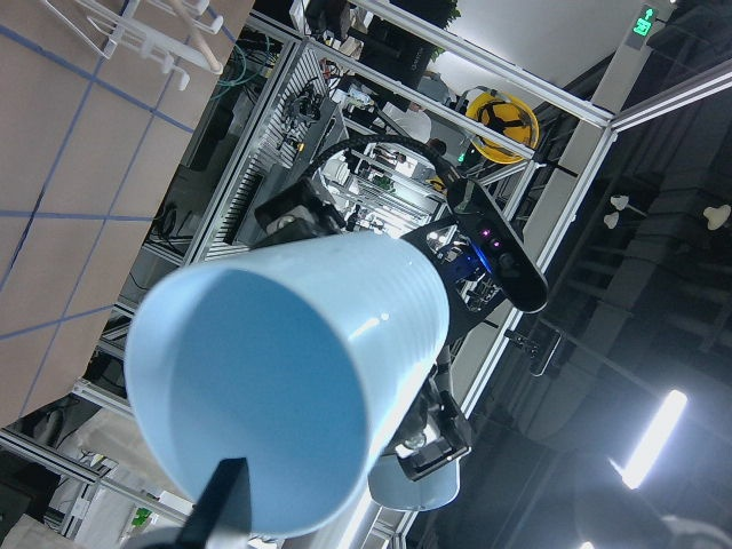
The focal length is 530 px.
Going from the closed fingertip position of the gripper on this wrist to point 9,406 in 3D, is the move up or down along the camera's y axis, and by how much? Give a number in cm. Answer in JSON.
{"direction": "down", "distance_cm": 21.9}

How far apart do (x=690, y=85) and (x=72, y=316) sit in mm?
1380

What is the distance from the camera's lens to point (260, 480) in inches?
6.31

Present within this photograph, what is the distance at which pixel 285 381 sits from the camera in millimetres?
167

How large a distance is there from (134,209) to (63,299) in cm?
24.8

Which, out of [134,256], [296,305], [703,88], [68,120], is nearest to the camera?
[296,305]

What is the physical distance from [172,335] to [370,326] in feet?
0.198

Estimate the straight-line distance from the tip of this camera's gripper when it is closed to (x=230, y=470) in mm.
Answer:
55

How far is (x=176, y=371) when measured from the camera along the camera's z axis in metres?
0.162

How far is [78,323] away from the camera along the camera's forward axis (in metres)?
1.220

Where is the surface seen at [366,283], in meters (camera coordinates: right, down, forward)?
(-0.001, 0.003, 0.158)

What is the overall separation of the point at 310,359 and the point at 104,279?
1237 millimetres

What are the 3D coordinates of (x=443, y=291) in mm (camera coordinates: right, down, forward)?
(29, 7, 214)

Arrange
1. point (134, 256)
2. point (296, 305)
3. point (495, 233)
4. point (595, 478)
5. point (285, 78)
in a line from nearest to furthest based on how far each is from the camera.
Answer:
point (595, 478) → point (296, 305) → point (495, 233) → point (134, 256) → point (285, 78)

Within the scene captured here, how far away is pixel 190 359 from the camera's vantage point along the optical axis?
0.164 m

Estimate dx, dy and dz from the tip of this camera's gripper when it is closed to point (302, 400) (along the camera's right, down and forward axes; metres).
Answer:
(-0.033, -0.018, 0.007)

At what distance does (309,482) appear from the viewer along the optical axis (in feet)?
0.525

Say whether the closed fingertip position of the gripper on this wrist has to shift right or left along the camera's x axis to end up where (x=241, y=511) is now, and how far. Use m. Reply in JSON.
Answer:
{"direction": "left", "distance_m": 0.045}

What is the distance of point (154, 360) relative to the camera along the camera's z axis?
15.6 cm

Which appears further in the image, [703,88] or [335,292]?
[703,88]

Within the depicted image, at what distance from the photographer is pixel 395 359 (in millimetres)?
154

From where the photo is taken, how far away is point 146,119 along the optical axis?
1068mm

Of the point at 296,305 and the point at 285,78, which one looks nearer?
the point at 296,305

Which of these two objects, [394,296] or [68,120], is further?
[68,120]

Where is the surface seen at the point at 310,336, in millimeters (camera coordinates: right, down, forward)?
(-19, 20, 163)

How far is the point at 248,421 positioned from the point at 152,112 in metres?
1.060

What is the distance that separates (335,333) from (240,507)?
1.99 inches
